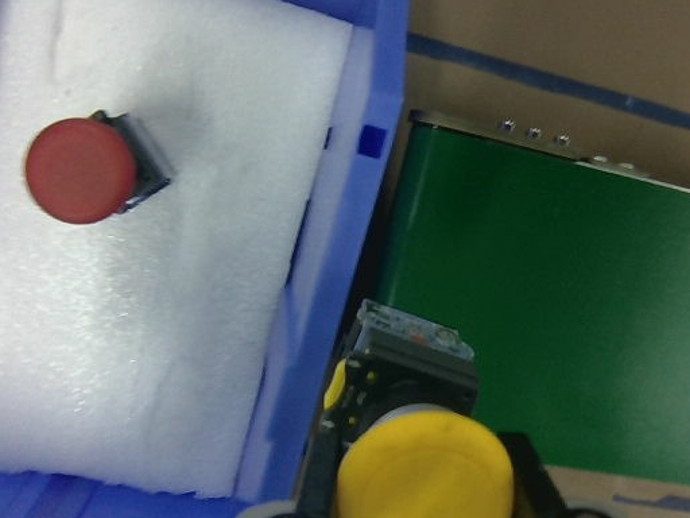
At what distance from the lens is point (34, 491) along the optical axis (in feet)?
1.037

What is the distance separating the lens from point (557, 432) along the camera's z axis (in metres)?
0.311

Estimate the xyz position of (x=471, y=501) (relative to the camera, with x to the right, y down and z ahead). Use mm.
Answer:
(26, 50, 129)

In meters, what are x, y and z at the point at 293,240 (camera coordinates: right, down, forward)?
(-0.026, -0.009, 0.320)

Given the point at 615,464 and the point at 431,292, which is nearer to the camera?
the point at 431,292

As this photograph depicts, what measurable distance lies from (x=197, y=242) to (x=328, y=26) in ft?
0.408

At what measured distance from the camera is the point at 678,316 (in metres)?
0.310

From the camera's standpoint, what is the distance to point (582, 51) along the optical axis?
0.351 meters

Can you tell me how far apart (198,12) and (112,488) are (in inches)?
9.68

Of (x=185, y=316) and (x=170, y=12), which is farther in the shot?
(x=185, y=316)

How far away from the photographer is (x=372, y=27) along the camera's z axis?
0.773 ft

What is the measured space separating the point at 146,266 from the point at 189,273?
0.069ft

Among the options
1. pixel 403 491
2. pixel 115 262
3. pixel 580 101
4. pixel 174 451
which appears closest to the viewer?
pixel 403 491

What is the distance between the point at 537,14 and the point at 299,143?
15.6 centimetres

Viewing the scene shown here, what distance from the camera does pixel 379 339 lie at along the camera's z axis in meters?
0.172

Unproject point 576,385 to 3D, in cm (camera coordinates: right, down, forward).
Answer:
(11.5, 6.3, 30.8)

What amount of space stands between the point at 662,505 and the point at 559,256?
0.763 feet

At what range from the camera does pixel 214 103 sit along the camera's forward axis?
30.5cm

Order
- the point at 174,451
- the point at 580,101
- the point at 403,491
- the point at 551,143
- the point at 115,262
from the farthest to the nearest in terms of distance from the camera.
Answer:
the point at 580,101 → the point at 174,451 → the point at 115,262 → the point at 551,143 → the point at 403,491

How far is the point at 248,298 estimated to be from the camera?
32.3cm

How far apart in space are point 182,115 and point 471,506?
23.7 centimetres

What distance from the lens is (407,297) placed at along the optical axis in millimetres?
290

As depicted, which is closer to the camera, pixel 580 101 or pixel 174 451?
pixel 174 451
